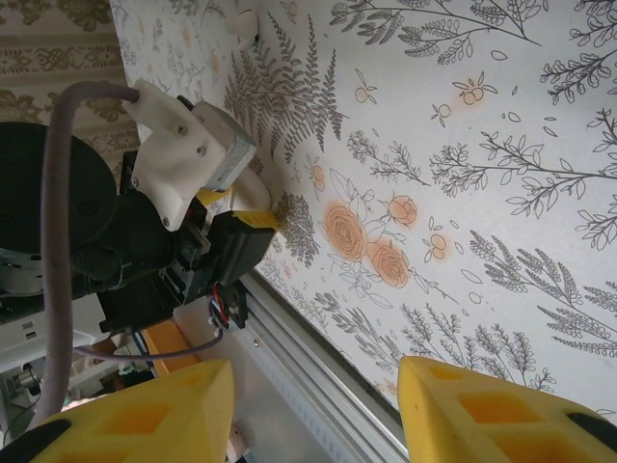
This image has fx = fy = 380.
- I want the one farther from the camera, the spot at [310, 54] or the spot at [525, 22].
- The spot at [310, 54]
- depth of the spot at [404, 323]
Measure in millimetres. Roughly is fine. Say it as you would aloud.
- Two hundred thirty-three millimetres
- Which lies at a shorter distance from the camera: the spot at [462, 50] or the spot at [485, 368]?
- The spot at [462, 50]
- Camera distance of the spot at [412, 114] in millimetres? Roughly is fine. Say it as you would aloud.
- One hundred seventy-nine millimetres
